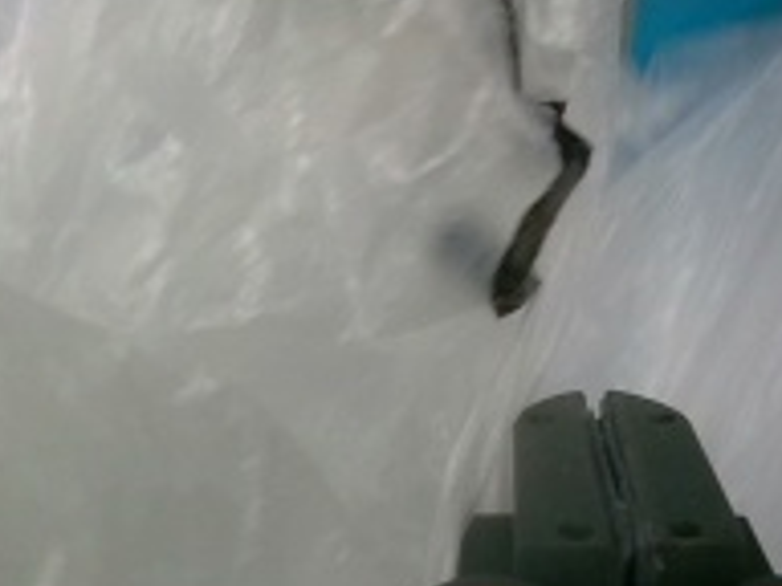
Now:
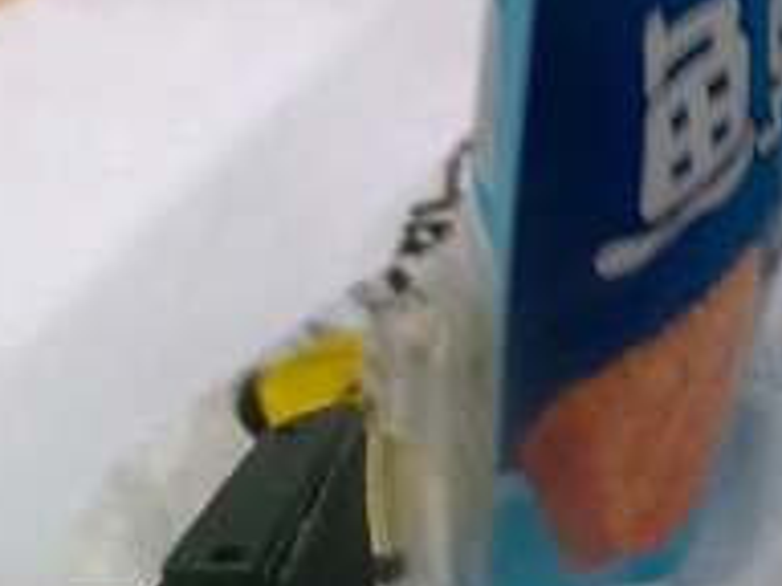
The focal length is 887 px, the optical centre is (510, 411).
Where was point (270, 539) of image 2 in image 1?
on the gripper
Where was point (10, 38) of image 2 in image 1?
out of view
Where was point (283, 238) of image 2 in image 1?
out of view
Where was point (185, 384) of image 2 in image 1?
out of view
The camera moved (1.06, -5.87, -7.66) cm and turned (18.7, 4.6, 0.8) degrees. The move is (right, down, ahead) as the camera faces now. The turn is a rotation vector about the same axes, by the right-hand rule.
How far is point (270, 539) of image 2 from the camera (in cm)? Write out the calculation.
Same point in image 1: it moves with the camera, so can't triangulate
Depth ≈ 7.3 cm
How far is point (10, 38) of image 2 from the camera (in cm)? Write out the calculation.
Same point in image 1: out of view, so can't triangulate
Depth ≈ 42.3 cm
